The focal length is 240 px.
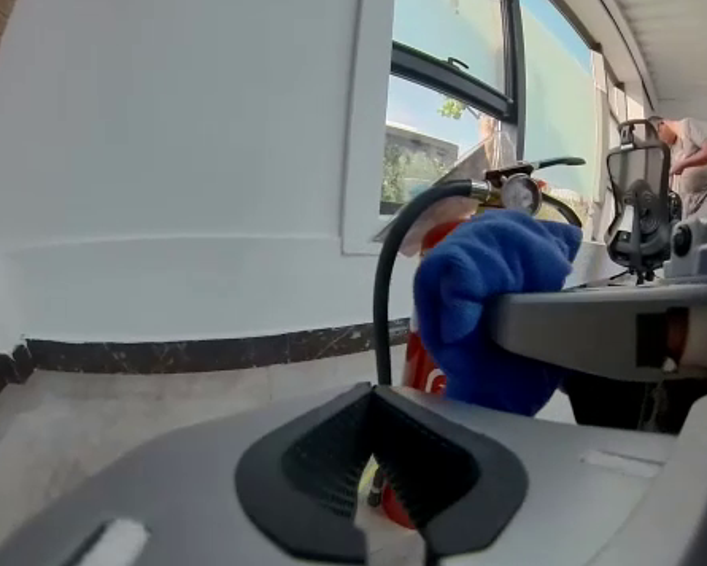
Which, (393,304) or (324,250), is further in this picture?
(393,304)

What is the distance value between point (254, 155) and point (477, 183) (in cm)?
48.3

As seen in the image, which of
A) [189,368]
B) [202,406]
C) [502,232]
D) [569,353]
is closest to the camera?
[569,353]

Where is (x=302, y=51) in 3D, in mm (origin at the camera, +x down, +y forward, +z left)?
(-534, 413, 127)

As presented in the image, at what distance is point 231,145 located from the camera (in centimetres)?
44.6

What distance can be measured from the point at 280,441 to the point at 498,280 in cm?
10.3

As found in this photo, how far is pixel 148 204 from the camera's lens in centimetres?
42.0

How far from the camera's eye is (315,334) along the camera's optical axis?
0.636 m

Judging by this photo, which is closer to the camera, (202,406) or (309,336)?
(202,406)

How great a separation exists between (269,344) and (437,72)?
1211mm

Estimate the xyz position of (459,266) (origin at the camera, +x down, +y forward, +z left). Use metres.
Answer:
(-0.007, 0.096, -0.045)

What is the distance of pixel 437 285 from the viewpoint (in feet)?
0.339

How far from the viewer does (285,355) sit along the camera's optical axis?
2.048 ft

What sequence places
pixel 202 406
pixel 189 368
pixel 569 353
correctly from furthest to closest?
pixel 189 368 > pixel 202 406 > pixel 569 353

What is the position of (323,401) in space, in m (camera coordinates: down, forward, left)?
(0.048, 0.092, 0.012)

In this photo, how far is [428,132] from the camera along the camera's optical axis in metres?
0.938

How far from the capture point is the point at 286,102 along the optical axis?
450mm

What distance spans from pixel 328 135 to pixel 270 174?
0.162 metres

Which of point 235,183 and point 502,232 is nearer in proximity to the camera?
point 502,232

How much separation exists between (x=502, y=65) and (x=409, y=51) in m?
0.694

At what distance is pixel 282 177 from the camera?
503 mm

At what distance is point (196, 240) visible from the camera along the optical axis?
0.476 metres

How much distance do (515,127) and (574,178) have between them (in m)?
1.028
